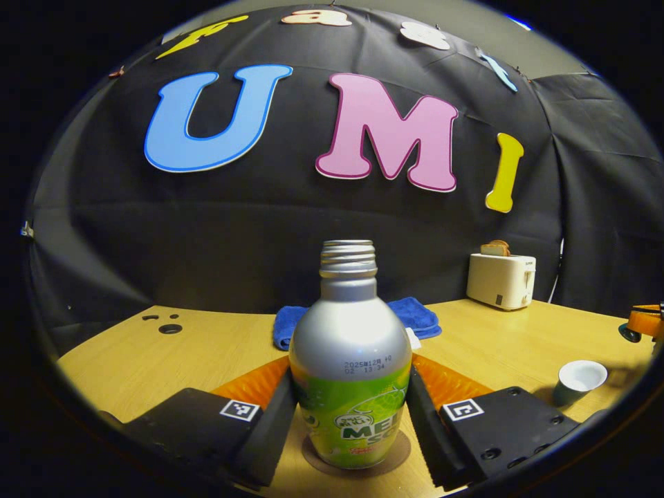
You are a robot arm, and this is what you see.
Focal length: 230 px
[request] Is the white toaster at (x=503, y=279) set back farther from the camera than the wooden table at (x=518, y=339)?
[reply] Yes
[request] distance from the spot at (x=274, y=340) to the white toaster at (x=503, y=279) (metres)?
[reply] 0.514 m
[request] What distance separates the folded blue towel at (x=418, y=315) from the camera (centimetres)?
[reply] 38.8 cm
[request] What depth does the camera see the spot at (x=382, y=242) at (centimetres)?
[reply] 44.2 cm
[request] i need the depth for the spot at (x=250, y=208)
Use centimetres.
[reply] 37.6 cm
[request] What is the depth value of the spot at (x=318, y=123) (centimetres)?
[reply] 35.3 cm
